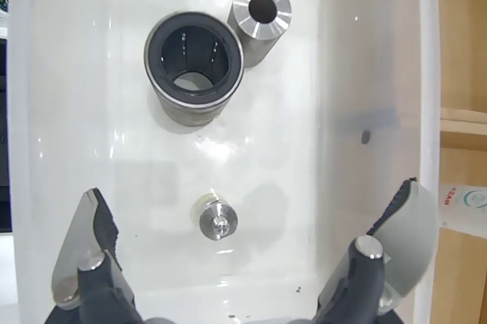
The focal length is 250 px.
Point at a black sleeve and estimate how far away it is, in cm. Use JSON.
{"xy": [194, 68], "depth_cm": 18.1}
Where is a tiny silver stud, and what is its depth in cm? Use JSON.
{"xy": [217, 222], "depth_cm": 15.9}
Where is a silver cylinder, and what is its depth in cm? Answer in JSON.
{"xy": [260, 18], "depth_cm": 15.6}
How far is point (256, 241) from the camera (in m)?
0.214
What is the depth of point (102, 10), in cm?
17.8
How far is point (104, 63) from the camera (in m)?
0.182
